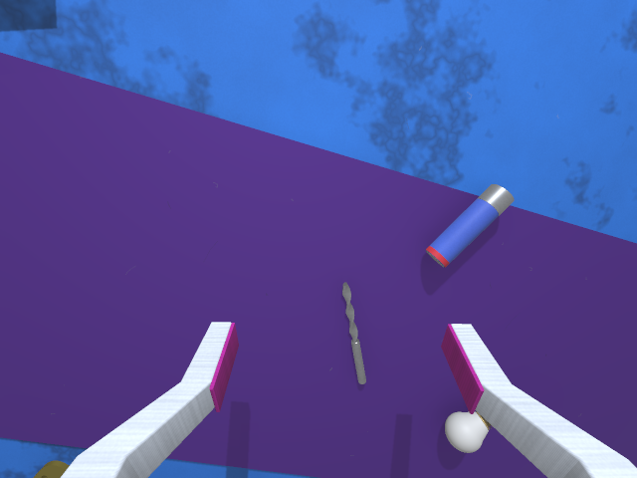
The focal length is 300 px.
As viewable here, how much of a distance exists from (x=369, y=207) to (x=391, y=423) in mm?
150

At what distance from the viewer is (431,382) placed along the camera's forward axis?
197 millimetres

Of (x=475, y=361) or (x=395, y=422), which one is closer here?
(x=475, y=361)

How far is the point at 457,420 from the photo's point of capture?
0.192 metres

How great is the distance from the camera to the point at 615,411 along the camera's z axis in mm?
219

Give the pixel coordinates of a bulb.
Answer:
[466,430]

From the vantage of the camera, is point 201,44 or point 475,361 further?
point 201,44

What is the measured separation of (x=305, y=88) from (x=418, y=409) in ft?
0.694

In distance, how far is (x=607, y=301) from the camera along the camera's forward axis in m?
0.193

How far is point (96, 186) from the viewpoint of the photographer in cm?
14.8

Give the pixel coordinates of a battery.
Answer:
(470,224)

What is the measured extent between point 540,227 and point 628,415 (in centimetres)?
17.6

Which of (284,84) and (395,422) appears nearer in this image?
(284,84)

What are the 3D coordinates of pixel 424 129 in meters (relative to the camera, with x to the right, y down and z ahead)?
(0.056, -0.058, 0.157)

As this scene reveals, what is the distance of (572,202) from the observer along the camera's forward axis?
0.576 ft

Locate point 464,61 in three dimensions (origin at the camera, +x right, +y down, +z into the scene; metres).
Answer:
(0.074, -0.090, 0.150)

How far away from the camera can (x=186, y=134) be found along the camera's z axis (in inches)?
5.74

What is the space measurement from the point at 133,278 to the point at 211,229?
51 millimetres

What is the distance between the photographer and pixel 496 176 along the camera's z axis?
167 mm
